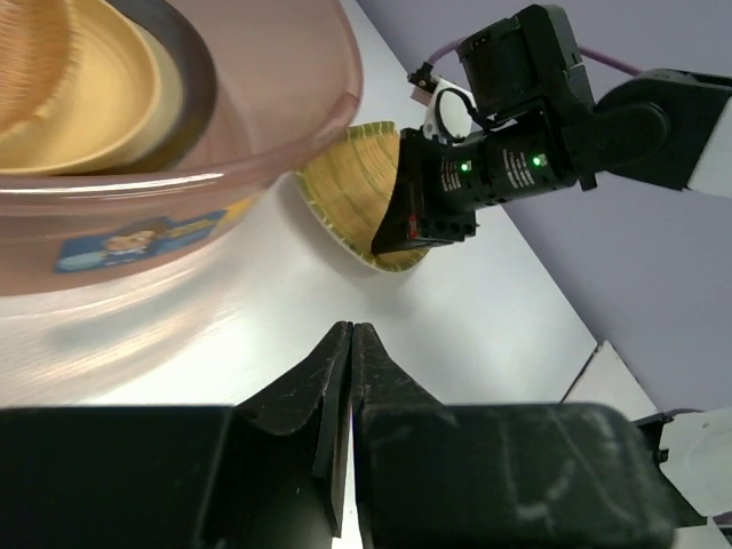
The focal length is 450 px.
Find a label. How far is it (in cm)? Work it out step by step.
Location: (153, 237)
Edge pixels: (56, 262), (242, 213)
Apparent size = sqrt((242 - 56)^2 + (262 - 213)^2) = 192 px
Actual size ≈ 12.5 cm
Depth = focal length * actual size / apparent size = 450 * 12.5 / 192 = 29.3 cm
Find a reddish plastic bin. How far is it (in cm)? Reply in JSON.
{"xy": [286, 54], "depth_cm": 39.3}
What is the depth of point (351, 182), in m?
0.48
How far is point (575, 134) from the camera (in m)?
0.28
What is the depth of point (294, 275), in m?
0.42
